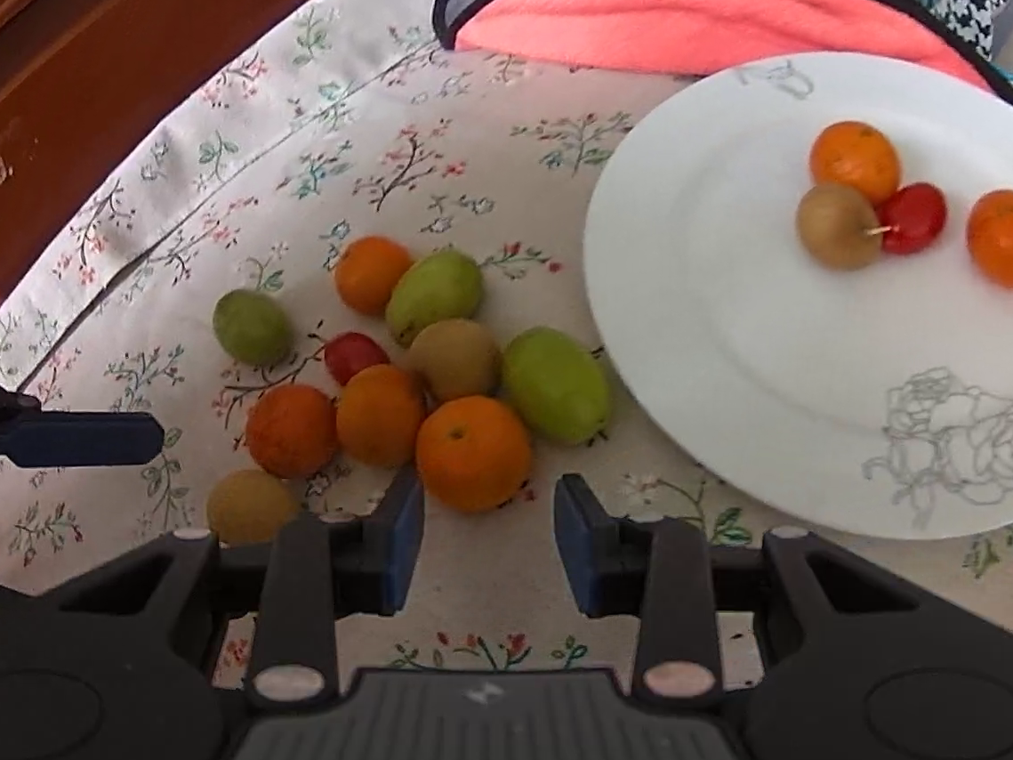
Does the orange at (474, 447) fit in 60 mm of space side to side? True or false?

true

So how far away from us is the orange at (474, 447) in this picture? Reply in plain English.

Roughly 176 mm.

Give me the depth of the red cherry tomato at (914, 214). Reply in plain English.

Looks like 178 mm.

